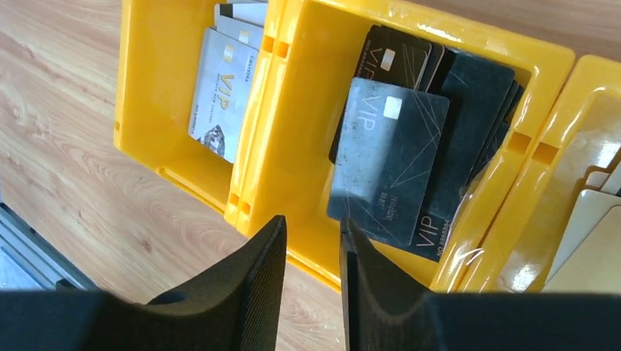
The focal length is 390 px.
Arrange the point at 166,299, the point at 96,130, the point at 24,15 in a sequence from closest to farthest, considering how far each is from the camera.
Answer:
the point at 166,299, the point at 96,130, the point at 24,15

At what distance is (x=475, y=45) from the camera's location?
0.14 metres

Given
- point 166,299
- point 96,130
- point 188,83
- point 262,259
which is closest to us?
point 166,299

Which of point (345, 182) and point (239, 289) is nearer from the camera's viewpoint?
point (239, 289)

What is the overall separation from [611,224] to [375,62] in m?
0.14

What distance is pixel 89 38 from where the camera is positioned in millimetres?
404

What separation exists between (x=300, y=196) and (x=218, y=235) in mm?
138

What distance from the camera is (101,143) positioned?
0.43m

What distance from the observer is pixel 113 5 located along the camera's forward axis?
0.37 m

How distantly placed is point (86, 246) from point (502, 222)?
51.1 centimetres

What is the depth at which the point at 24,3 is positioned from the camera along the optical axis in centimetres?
45.7

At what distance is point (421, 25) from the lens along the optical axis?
14.8 centimetres

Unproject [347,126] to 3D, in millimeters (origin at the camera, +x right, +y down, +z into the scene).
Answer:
(21, -27, 220)

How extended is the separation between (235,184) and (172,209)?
19.5 cm

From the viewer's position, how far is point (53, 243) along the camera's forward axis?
0.56 m

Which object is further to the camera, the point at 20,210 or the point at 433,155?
the point at 20,210

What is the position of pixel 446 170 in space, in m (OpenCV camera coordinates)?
(0.074, -0.003, 0.208)

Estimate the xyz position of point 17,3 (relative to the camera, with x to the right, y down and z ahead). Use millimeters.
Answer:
(-338, -199, 465)

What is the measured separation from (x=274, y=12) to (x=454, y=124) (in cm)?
10.6

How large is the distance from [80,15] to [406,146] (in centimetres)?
37.4

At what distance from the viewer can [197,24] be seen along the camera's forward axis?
0.918ft

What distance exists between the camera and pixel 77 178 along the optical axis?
18.85 inches

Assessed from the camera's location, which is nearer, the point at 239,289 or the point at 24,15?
the point at 239,289
